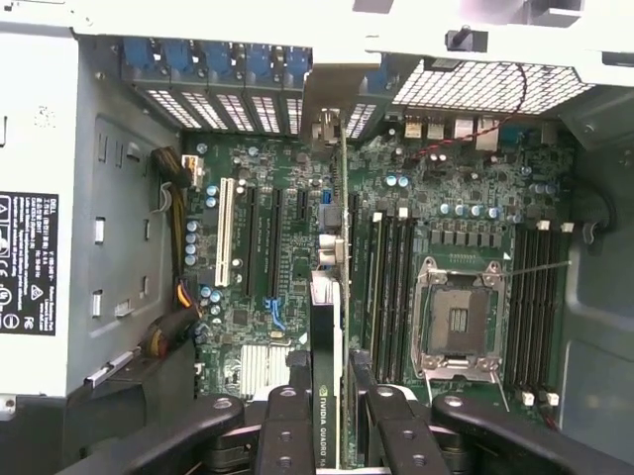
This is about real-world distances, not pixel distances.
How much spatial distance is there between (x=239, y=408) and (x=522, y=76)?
8.43 inches

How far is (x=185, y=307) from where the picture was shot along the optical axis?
281mm

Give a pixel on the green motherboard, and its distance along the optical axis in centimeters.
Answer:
(465, 208), 32.3 centimeters

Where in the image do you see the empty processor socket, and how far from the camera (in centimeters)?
(461, 317), 32.6 centimeters

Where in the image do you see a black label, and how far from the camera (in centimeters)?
(28,262), 17.3 centimeters

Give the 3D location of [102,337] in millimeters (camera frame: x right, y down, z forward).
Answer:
(-115, 52, 208)

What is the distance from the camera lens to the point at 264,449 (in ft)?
0.26

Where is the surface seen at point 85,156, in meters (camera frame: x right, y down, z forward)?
(-0.109, -0.041, 0.183)

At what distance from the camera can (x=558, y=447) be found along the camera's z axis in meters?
0.08

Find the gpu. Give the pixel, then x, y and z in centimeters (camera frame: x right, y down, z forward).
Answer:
[327,337], at (0.4, 3.3, 13.4)

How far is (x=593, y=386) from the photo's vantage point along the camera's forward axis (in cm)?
29.4

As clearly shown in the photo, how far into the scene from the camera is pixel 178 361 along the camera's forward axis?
0.871 ft

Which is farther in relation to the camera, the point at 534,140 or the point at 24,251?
the point at 534,140

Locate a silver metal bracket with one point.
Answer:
(331,110)

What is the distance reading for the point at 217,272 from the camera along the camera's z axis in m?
0.31

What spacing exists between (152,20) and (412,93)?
0.17m

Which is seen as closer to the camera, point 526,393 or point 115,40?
point 115,40

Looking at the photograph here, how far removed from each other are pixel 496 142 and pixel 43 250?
11.71 inches

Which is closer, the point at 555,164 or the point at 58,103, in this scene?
the point at 58,103

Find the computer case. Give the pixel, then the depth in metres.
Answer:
[120, 197], 0.221 metres

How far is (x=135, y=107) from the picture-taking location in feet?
0.76

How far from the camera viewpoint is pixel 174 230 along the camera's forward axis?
305 mm

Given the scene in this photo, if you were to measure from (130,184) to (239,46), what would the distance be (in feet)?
0.34
